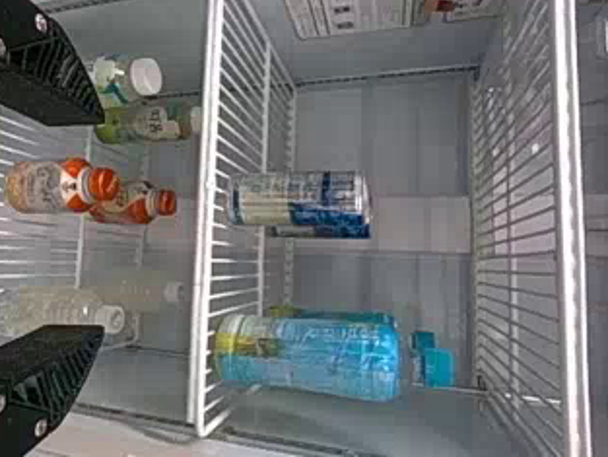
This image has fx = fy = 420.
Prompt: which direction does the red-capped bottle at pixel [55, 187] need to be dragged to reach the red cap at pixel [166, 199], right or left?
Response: right

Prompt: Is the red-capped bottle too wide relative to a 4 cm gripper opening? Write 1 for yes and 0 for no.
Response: 1

